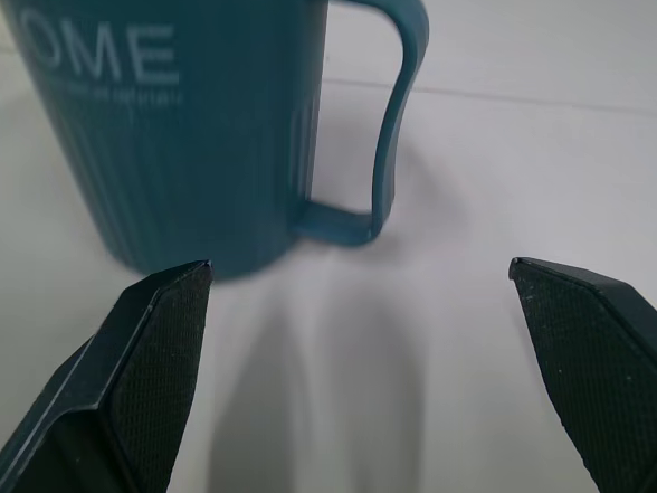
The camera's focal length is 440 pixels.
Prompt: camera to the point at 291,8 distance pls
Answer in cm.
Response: 9.4

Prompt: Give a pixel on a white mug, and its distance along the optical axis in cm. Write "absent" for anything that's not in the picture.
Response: absent

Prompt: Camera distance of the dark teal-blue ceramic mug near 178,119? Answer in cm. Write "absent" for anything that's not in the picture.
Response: 9.6

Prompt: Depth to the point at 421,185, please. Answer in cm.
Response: 18.1

